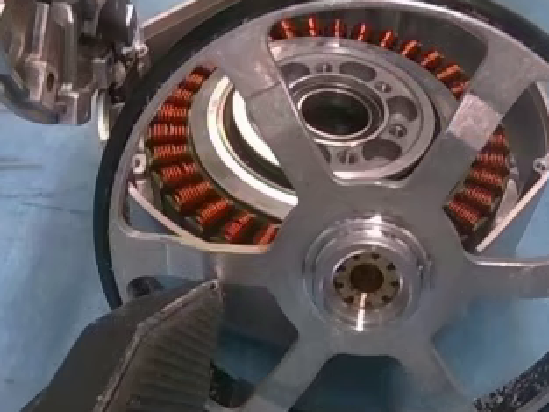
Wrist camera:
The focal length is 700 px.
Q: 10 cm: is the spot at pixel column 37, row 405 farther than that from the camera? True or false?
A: false
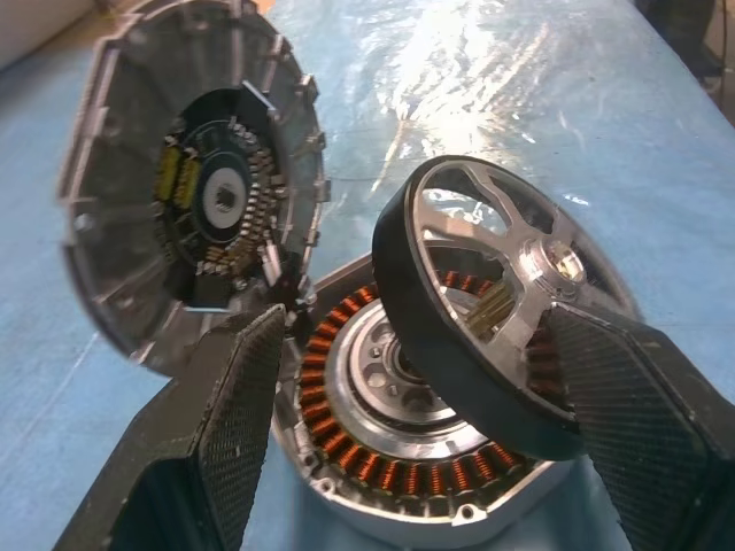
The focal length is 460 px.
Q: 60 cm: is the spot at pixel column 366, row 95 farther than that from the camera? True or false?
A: false
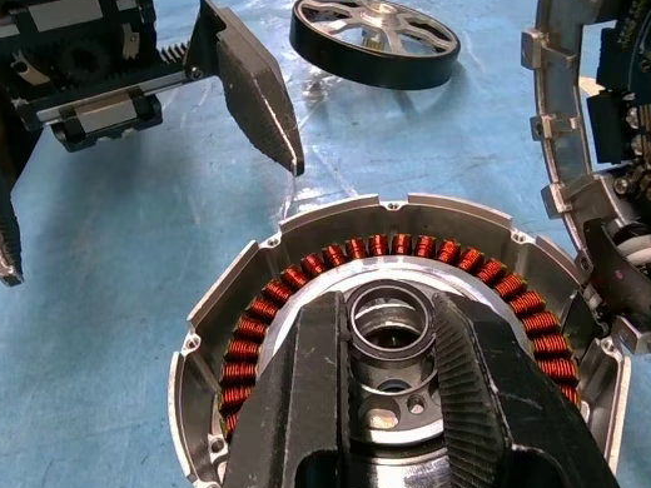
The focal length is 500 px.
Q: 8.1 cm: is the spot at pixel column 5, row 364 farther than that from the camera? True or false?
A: true
